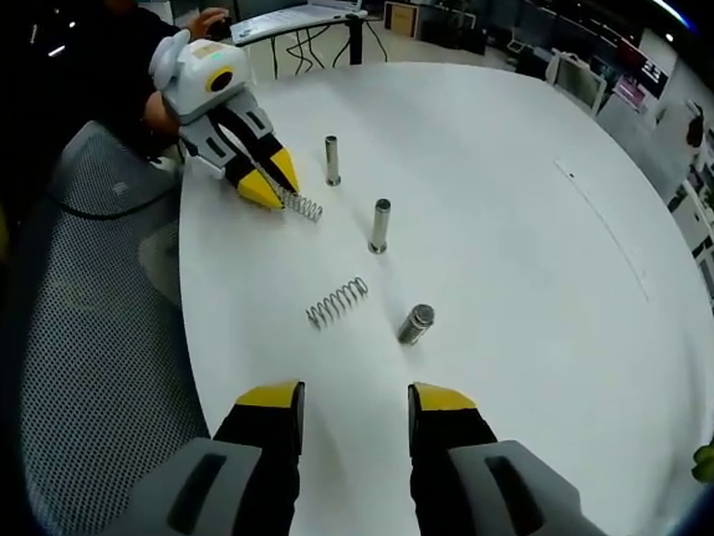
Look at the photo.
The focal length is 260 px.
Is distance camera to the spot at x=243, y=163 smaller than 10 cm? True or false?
False.
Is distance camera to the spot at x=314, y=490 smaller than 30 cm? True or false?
True.
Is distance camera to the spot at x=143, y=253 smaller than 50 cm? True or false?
True.
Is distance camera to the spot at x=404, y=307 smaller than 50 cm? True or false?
True.
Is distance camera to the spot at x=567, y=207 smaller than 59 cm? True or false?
True.
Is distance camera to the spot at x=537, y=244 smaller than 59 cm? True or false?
True.
